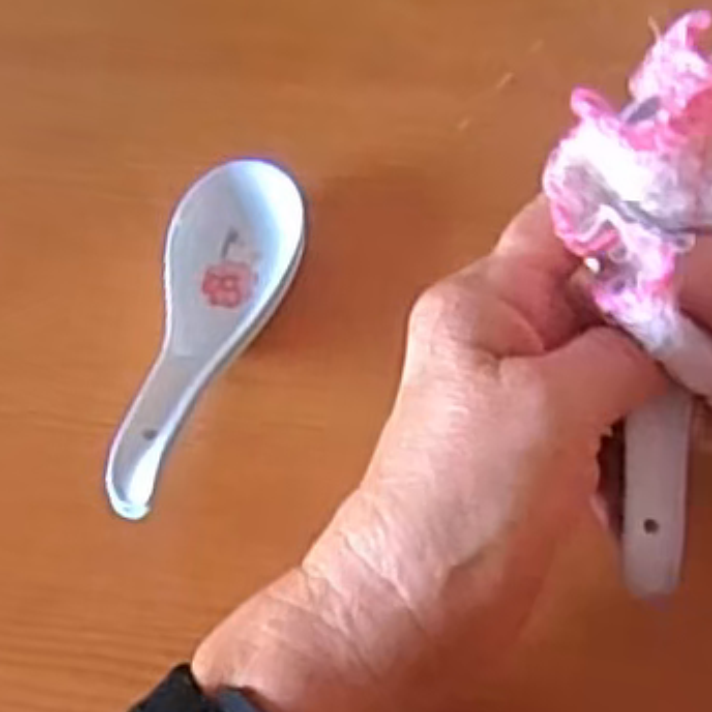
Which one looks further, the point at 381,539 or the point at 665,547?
the point at 665,547

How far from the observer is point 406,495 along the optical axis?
0.314 metres

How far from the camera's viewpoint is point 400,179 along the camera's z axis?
459 mm

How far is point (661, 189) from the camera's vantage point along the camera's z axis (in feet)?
1.106

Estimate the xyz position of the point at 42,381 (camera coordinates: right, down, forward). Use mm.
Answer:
(-105, 8, 436)

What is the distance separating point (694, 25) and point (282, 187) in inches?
5.78

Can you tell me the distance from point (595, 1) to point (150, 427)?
9.83 inches

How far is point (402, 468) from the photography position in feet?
1.043

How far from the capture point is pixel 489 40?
48.6 cm

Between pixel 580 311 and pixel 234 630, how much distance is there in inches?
4.70

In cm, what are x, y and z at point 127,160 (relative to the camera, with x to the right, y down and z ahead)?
(-8.4, -7.2, 47.0)

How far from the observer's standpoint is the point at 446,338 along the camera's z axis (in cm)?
32.5

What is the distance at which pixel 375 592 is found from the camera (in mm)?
309

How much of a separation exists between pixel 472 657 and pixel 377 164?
0.664ft

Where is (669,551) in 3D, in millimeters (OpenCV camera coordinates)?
(81, 50, 346)

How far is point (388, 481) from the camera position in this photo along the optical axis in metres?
0.319

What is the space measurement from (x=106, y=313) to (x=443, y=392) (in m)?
0.165

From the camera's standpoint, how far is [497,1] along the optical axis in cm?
49.8

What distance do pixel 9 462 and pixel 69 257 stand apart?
0.076 m
